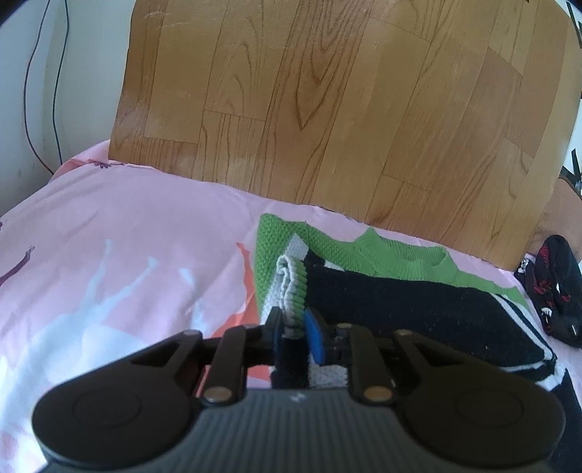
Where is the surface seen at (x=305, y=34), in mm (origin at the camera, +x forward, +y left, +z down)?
(253, -11, -260)

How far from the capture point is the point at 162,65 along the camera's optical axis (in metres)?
0.267

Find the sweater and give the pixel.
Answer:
(382,287)

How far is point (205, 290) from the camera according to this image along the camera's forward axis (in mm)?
192

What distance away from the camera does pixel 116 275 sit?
17.2 cm

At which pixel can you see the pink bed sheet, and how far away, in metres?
(127, 233), 0.214 metres

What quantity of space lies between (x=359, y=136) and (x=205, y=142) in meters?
0.205

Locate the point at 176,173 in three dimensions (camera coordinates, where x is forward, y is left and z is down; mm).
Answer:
(347, 169, -108)

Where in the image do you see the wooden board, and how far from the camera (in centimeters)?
(327, 108), 31.0 centimeters

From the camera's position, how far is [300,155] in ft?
1.133

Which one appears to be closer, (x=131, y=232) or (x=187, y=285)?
(x=187, y=285)

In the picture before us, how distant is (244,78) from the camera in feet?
0.941

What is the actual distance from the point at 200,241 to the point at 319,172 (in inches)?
7.62

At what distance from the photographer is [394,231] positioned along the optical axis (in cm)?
39.1

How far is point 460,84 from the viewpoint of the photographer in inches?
10.54

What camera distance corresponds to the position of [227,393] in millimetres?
59

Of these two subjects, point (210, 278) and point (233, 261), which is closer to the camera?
point (210, 278)

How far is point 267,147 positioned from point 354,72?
0.152m

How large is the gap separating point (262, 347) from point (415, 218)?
0.364m

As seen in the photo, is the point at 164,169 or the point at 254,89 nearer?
the point at 254,89
